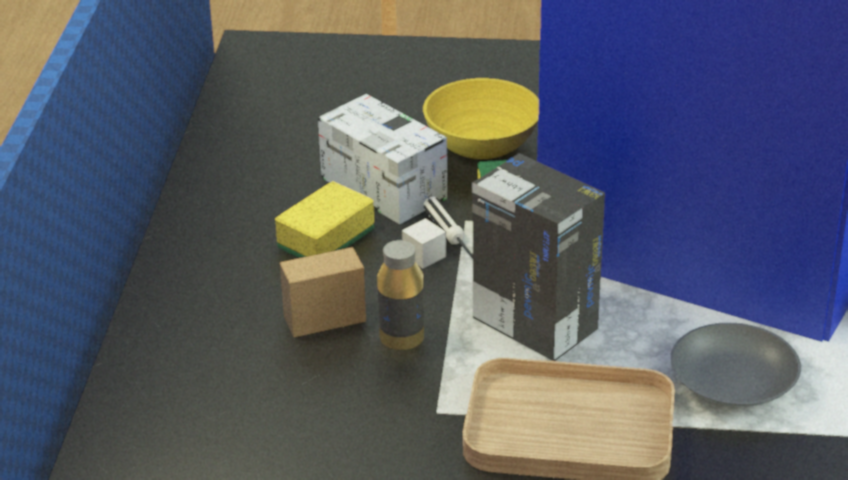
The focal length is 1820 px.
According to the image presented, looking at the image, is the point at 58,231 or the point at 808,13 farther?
the point at 58,231

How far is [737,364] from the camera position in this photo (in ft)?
5.652

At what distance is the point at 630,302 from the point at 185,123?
647mm

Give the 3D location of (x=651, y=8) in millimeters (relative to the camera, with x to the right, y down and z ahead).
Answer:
(207, -211, 1652)

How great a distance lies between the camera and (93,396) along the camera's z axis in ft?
5.604

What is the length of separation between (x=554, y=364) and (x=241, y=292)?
1.119ft

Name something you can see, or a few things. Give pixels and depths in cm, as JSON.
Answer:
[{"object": "tray", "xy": [569, 420], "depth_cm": 166.2}, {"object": "bowl", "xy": [482, 116], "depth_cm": 208.9}]

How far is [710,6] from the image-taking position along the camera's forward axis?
1621mm

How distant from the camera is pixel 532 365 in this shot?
67.27 inches

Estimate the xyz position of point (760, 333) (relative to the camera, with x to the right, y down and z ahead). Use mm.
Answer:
(321, 89, 1734)

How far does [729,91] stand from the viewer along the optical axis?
165.7cm

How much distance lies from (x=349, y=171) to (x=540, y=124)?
10.43 inches

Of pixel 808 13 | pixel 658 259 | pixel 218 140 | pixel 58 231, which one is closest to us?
pixel 808 13

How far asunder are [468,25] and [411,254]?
6.944 feet

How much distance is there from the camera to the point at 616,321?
1.787 meters

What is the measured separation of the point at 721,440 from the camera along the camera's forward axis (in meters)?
1.643

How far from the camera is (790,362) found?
5.587 feet

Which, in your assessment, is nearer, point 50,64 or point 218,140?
point 50,64
